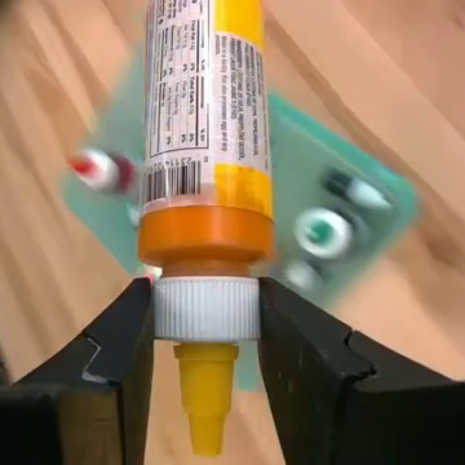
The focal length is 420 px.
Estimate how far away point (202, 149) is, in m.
0.100
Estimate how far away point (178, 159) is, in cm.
10.1
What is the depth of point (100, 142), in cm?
46.4
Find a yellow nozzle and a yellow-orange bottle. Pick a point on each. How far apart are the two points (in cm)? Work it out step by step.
Yellow nozzle: pixel (207, 359), depth ≈ 9.6 cm
Yellow-orange bottle: pixel (207, 186), depth ≈ 9.8 cm
Offset across the image ≈ 4.0 cm
Depth offset = 9.8 - 9.6 = 0.2 cm
Straight-line distance = sqrt(offset across the image^2 + depth offset^2) = sqrt(4.0^2 + 0.2^2) = 4.0 cm
